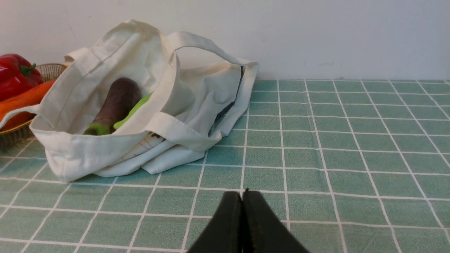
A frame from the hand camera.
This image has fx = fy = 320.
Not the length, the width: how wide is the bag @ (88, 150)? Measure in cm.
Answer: 28.5 centimetres
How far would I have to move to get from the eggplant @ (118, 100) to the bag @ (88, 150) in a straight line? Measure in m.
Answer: 0.106 metres
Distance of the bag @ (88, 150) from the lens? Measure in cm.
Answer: 33.8 centimetres
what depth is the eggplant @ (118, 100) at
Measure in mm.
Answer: 424 millimetres
